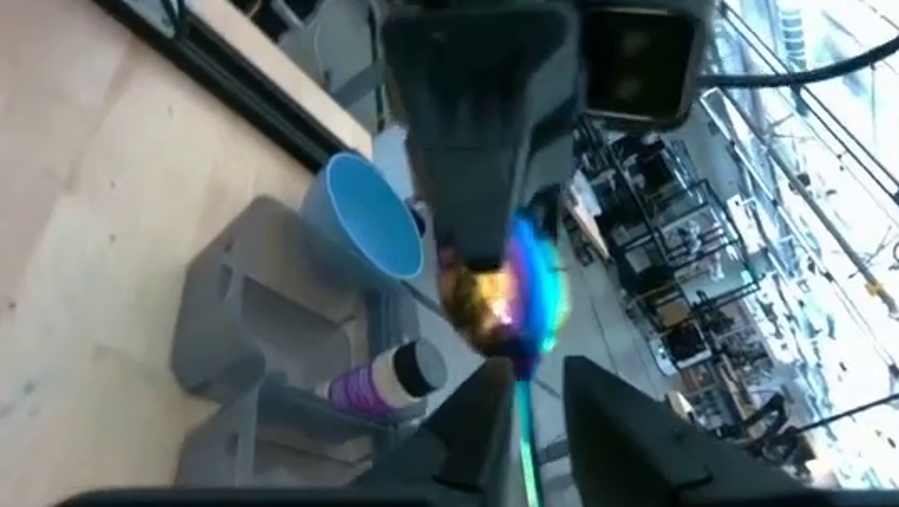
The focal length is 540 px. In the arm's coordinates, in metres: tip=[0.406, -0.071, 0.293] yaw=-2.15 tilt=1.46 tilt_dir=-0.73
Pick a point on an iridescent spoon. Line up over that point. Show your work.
Iridescent spoon: at (504, 304)
Where the gripper would land: below the image
Error right in the image ≈ -0.001 m
Error up in the image ≈ 0.028 m
Image right, in the arm's axes = (cos(yaw), sin(yaw)) = (cos(-2.15), sin(-2.15)) = (-0.547, -0.837)
Image up, in the arm's axes = (-sin(yaw), cos(yaw)) = (0.837, -0.547)
Move = error right × image right + error up × image up = -0.001 × (-0.547, -0.837) + 0.028 × (0.837, -0.547) = (0.024, -0.014) m
Target = tip + move = (0.406, -0.071) + (0.024, -0.014) = (0.430, -0.085) m
Length of the move = √(0.024² + (-0.014)²) = 0.028 m
Lined up before the move (within 0.02 m)? 0.028 ≥ 0.02, so no
